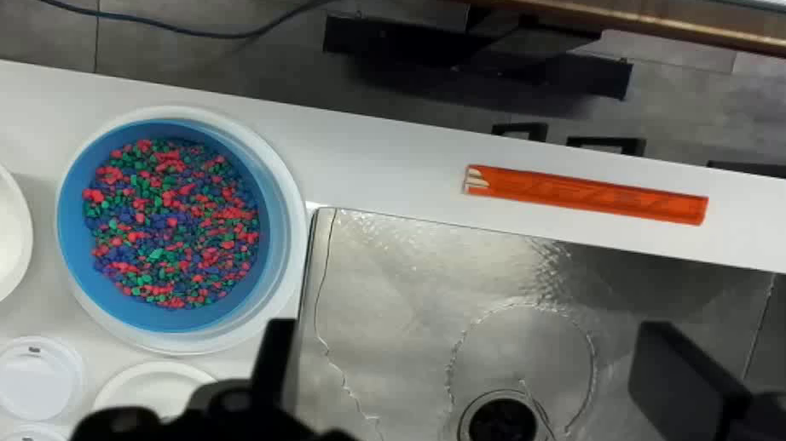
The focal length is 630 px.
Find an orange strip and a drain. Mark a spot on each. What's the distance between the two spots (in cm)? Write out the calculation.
Orange strip: pixel (588, 197), depth ≈ 57.7 cm
Drain: pixel (502, 430), depth ≈ 81.0 cm
Difference across the image ≈ 27.3 cm
Depth difference = 81.0 - 57.7 = 23.3 cm
Distance = sqrt(difference across the image^2 + depth difference^2) = sqrt(27.3^2 + 23.3^2) = 35.9 cm
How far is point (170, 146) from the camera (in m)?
0.541
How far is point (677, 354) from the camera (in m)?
0.139
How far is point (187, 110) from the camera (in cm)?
55.5
